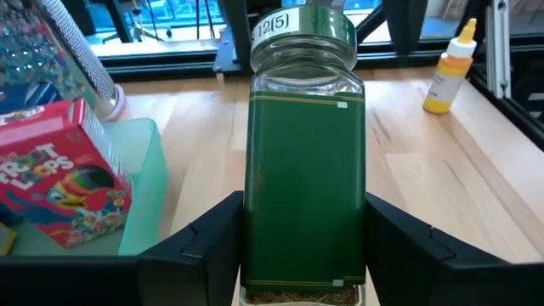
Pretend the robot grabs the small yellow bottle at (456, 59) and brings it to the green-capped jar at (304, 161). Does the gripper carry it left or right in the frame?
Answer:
Left
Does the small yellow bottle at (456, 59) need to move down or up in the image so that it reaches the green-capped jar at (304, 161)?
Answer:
Down
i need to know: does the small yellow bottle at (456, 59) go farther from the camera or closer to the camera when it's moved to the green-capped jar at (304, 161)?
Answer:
Closer
